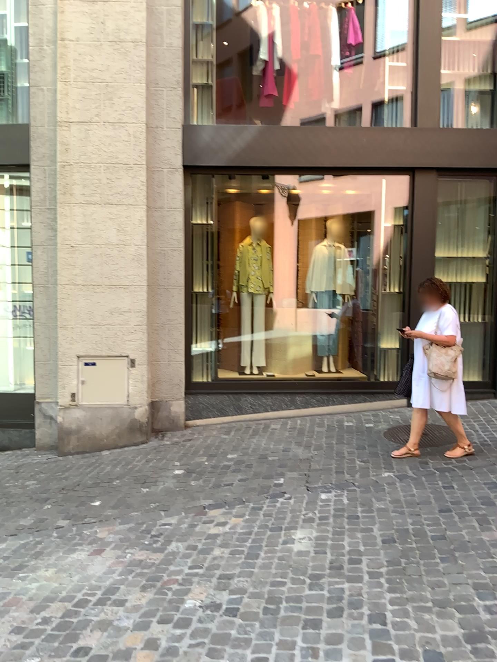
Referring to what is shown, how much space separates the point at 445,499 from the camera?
154 inches

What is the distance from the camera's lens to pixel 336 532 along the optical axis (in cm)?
348

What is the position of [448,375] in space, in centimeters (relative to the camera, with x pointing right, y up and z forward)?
(170, -39, 475)

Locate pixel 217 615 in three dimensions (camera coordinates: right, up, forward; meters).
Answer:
(-0.15, -1.38, 2.66)

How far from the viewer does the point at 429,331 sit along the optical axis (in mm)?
4684

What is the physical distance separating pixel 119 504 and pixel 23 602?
146 cm

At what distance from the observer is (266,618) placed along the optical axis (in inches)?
102

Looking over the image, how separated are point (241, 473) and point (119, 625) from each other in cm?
231

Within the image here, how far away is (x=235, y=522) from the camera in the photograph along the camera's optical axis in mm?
3803

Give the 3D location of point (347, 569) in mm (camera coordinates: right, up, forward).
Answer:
(528, -1302, 3000)

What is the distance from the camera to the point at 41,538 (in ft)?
12.8

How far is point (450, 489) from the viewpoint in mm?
4129

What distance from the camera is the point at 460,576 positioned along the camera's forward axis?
2.84 m

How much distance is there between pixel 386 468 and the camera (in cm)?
473
